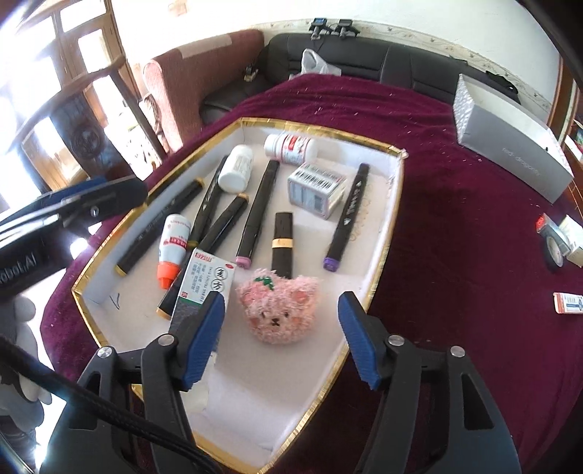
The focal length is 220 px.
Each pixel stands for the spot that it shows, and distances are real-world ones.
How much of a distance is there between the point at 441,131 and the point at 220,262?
1.438ft

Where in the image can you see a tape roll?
[554,247]

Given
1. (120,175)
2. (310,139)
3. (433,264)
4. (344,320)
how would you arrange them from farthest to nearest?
(120,175) → (310,139) → (433,264) → (344,320)

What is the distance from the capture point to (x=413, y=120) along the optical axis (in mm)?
327

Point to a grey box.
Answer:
(510,145)

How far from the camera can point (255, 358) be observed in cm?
14.7

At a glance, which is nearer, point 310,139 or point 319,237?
point 319,237

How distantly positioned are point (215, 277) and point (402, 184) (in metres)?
0.229

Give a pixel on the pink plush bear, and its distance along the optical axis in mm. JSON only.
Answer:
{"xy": [279, 310], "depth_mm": 138}

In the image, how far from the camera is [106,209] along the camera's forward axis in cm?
8.7

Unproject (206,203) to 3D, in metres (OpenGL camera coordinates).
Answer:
(-0.078, 0.039, -0.226)

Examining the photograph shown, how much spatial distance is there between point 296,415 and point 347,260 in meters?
0.130

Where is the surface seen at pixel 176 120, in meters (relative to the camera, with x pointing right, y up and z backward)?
(-0.590, 0.683, -1.055)

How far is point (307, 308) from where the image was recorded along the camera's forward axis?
13.5cm

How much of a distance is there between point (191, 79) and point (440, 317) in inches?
55.37

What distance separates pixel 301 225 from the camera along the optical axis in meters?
0.214

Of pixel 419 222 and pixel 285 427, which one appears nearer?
pixel 285 427

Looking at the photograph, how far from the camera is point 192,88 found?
3.272 feet

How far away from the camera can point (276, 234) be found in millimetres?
191

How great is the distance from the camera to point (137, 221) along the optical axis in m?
0.204
